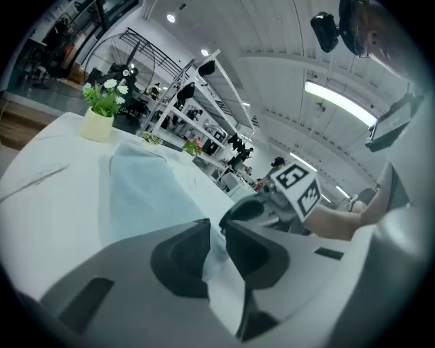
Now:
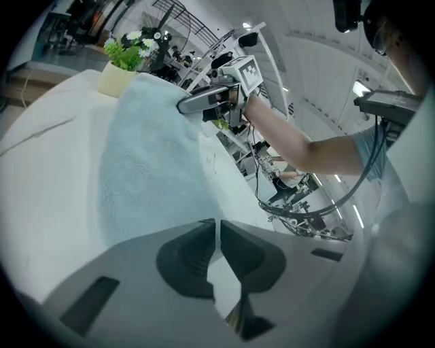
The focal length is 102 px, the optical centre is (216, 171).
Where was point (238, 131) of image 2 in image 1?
[211, 152]
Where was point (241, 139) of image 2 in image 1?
[216, 158]
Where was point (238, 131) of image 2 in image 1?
[212, 151]
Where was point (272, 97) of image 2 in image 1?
[235, 114]
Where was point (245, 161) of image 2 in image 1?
[225, 177]
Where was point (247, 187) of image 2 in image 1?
[231, 203]
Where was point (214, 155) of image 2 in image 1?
[194, 180]
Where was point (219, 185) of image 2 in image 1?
[205, 206]
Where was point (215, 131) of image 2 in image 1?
[190, 158]
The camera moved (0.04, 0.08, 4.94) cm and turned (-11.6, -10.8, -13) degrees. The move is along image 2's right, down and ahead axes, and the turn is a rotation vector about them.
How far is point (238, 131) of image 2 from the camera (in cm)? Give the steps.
In image 1: (211, 152)
Lens distortion: small
Without the rotation = (211, 152) rotated by (11.6, 10.8, 13) degrees = (238, 131)
Parallax in x = 238 − 238 = 0 px, too small to triangulate
Estimated depth ≈ 293.9 cm
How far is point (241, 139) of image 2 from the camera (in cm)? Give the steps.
In image 1: (216, 158)
Lens distortion: small
Without the rotation = (216, 158) rotated by (11.6, 10.8, 13) degrees = (241, 138)
Parallax in y = 138 − 139 = -1 px, too small to triangulate
Estimated depth ≈ 272.0 cm
